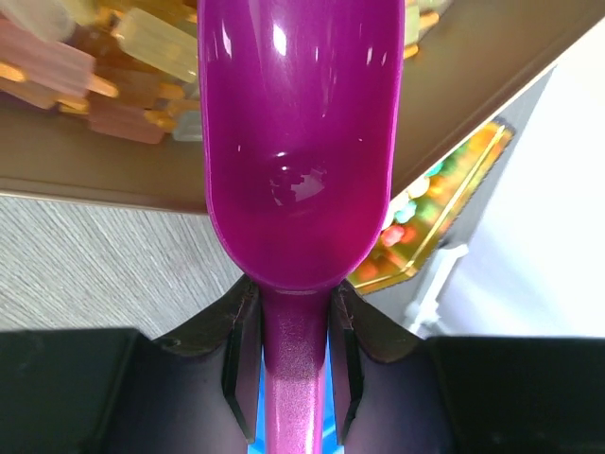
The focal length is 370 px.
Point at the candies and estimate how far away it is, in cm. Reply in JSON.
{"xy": [151, 43], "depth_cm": 12.1}
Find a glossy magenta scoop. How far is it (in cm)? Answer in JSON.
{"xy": [298, 142], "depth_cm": 12.2}
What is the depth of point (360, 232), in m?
0.117
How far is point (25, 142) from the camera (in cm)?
11.4
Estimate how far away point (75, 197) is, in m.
0.112
